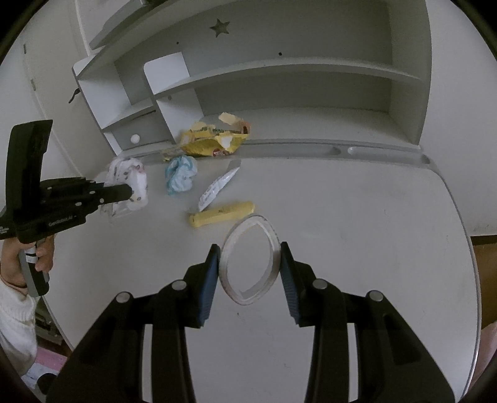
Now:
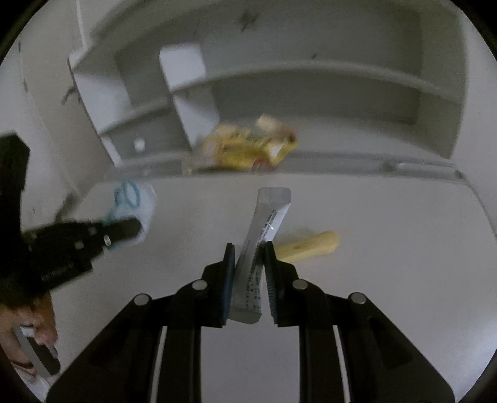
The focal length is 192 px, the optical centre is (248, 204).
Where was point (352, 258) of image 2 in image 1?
[268, 223]
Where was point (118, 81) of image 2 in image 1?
[117, 83]
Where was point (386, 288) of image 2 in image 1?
[294, 251]
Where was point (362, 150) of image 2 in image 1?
[315, 137]
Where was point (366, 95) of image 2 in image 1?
[333, 86]
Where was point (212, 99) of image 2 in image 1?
[196, 98]
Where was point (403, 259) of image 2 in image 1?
[321, 229]
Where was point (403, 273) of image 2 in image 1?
[317, 242]
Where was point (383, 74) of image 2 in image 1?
[327, 65]
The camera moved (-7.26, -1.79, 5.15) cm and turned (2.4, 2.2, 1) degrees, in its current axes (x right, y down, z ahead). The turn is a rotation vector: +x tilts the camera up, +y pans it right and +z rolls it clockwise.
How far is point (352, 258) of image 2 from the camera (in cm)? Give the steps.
Same point in image 1: (268, 223)
Lens distortion: too large to triangulate
Depth by eye ~ 13.7 cm
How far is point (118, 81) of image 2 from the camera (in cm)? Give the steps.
Same point in image 1: (117, 83)
Lens distortion: too large to triangulate
Depth by eye ~ 33.9 cm
